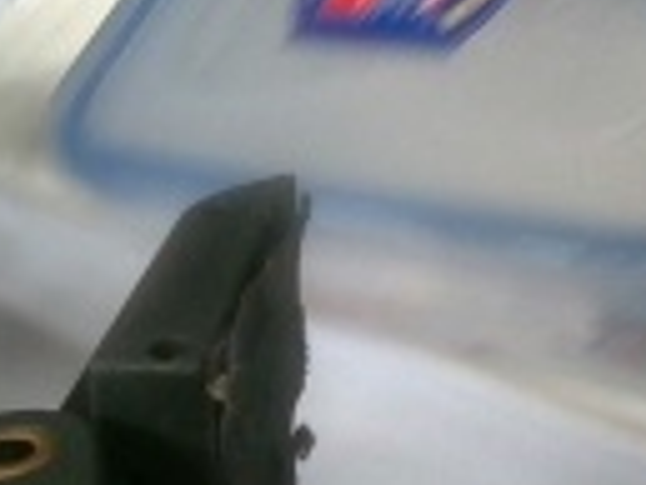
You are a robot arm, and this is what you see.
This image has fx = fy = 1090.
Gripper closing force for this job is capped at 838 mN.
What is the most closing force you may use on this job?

838 mN

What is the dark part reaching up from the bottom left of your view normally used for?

It looks like a gripper finger, which is used for grasping and holding objects.

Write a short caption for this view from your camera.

A worn dark gripper finger in front of a blurry, pale, blue-edged object.

Estimate the distance from the camera to the point at column 538, row 32. Tell me briefly.

I'd estimate 140 mm.

From the viewpoint of this shot, is the spot at pixel column 518, row 462 under 100 mm away? Write 1 for yes and 0 for no.

0

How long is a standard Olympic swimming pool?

A standard Olympic swimming pool is 50 metres long.

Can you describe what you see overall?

A dark, rough-edged gripper part rises from the lower left. Behind it is a blurry pale object with a blue border and a blue and red patch near the top. The area below it is whitish and out of focus.

